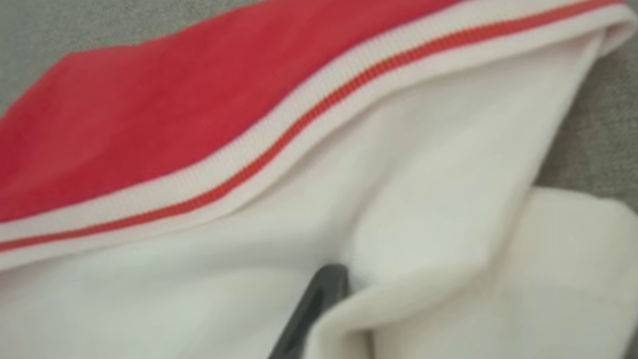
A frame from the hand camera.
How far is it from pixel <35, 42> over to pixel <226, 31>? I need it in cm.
About 7.4 cm
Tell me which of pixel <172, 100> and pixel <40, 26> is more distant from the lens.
Pixel <40, 26>
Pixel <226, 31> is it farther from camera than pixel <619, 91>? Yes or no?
Yes
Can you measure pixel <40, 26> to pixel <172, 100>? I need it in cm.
About 7.4 cm
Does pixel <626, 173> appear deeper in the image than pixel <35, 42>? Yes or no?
No
